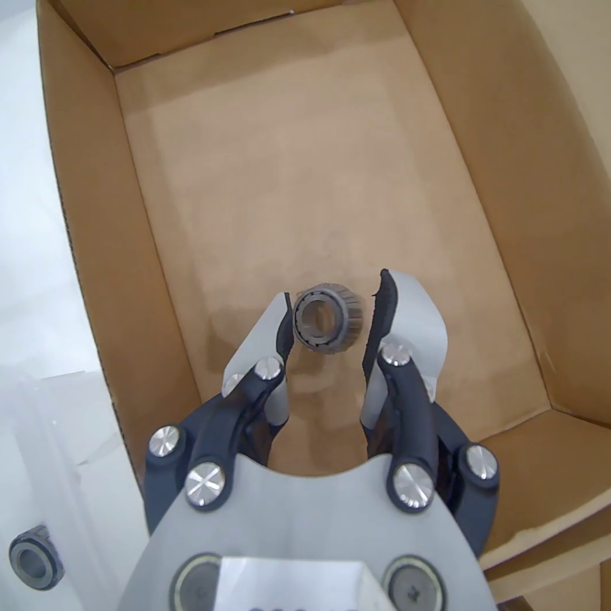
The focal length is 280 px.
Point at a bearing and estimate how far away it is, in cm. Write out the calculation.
Position in the image: (327, 320)
Endpoints: (328, 283), (328, 354)
Size in the image = 354 − 283 = 71 px
Real size ≈ 3.2 cm
Depth = focal length × real size ÷ size in the image = 280 × 3.2 ÷ 71 = 12.6 cm
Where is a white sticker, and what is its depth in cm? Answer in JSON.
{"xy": [293, 584], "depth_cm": 4.2}
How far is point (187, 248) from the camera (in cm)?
16.3
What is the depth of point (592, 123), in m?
0.105
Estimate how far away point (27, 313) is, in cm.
16.5
